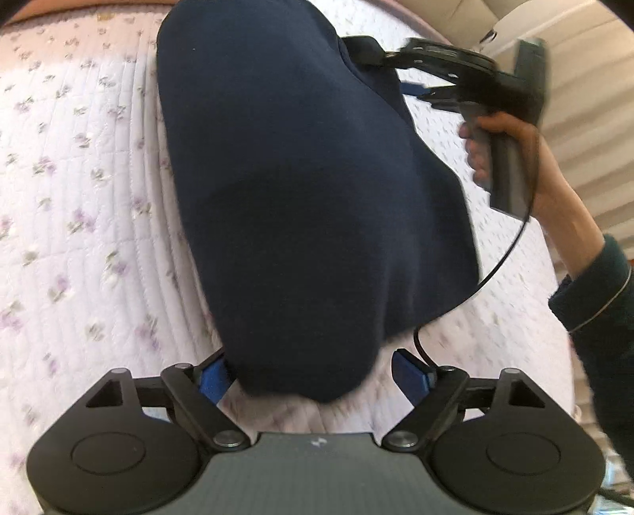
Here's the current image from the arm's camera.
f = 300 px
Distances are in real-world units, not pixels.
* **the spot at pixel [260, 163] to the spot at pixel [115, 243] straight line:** 11 cm.
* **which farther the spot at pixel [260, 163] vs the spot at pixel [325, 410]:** The spot at pixel [325, 410].
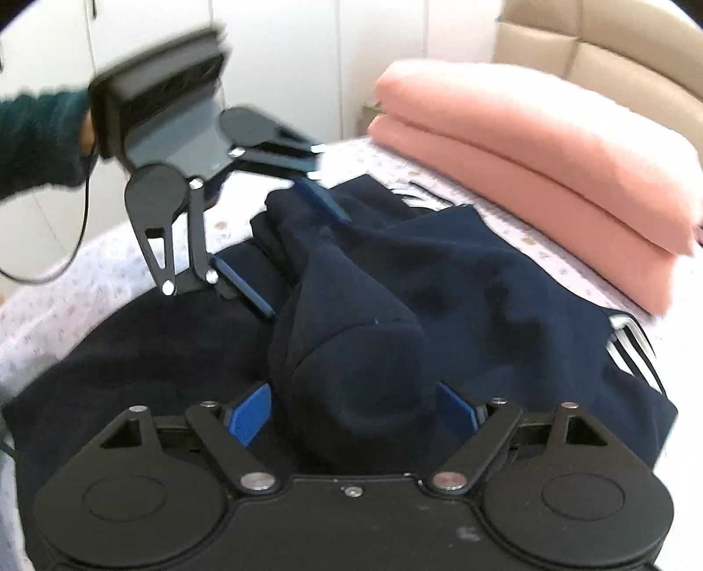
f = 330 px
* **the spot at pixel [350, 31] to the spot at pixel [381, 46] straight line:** 18 cm.
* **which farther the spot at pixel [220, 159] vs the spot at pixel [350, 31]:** The spot at pixel [350, 31].
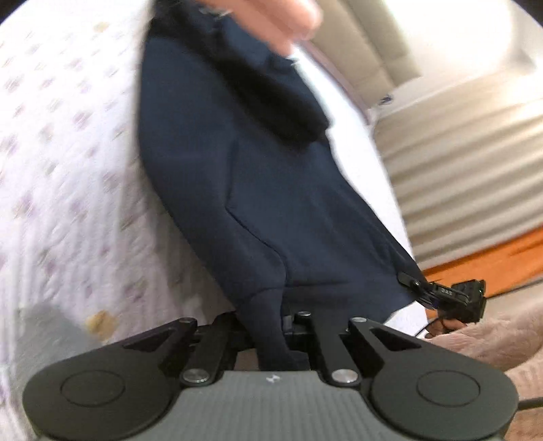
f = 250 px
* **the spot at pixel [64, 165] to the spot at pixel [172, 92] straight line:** 14 cm.
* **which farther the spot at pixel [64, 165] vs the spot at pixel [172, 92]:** The spot at pixel [172, 92].
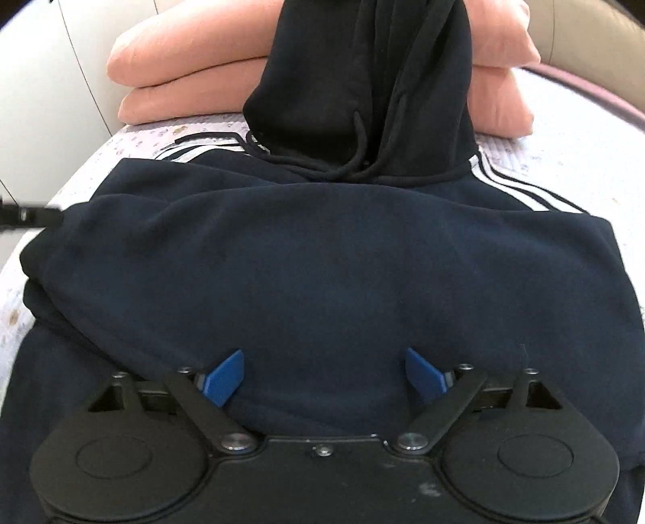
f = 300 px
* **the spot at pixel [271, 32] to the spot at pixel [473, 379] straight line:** 39 cm.
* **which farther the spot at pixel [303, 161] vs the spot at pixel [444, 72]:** The spot at pixel [303, 161].
